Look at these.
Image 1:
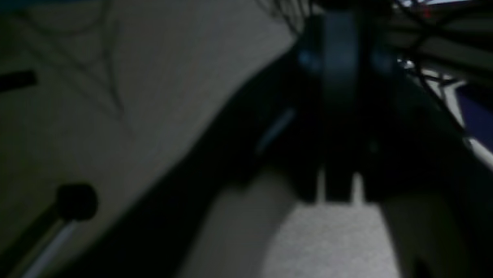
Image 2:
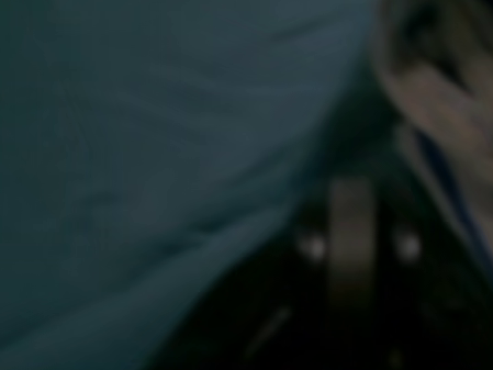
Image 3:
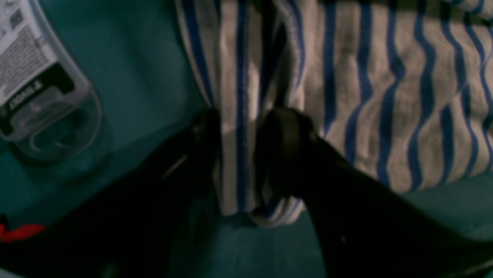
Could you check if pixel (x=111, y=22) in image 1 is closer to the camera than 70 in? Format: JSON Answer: {"answer": true}
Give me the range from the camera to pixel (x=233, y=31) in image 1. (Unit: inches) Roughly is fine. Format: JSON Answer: {"answer_in": 38}
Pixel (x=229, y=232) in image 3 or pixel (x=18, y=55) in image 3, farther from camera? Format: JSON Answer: {"answer": "pixel (x=229, y=232) in image 3"}
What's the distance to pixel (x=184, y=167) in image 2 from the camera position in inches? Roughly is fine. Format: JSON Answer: {"answer_in": 10}
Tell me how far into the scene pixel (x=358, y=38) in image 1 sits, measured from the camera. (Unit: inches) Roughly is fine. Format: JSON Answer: {"answer_in": 4}
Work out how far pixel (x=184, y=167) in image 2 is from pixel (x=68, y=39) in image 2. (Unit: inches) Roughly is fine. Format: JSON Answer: {"answer_in": 3}
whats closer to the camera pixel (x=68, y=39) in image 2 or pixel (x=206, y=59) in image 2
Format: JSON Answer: {"answer": "pixel (x=206, y=59) in image 2"}
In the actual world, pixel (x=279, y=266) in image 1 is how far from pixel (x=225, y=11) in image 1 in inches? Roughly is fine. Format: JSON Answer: {"answer_in": 23}
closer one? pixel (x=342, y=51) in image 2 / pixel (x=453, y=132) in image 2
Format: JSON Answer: {"answer": "pixel (x=453, y=132) in image 2"}
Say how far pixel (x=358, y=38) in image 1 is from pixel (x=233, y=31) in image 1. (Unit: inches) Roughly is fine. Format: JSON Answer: {"answer_in": 35}
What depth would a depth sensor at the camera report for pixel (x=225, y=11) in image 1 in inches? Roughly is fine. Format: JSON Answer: {"answer_in": 38}
